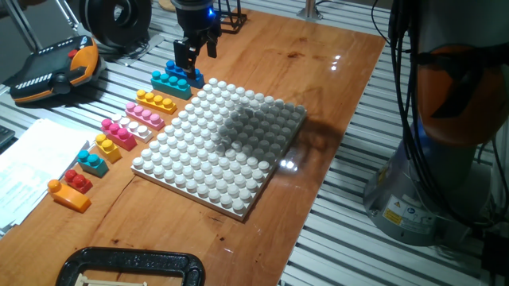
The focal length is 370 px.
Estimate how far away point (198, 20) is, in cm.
71.1
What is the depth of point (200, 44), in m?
0.761
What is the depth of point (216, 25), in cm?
81.1
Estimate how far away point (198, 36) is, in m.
0.754
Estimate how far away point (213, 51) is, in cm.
84.9
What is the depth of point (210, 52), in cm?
85.7
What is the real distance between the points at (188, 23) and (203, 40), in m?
0.055
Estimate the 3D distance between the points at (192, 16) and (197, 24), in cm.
1.9
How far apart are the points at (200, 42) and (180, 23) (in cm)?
5.3
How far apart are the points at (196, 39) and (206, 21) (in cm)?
4.8
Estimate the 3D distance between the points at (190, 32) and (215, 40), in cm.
9.9
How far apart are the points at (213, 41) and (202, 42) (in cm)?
7.5
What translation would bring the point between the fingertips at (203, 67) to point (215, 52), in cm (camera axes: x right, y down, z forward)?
2.4, -3.8, 1.2
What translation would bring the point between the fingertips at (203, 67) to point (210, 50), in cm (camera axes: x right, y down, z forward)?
1.3, -4.2, 1.5
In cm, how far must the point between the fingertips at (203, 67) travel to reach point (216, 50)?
5.0
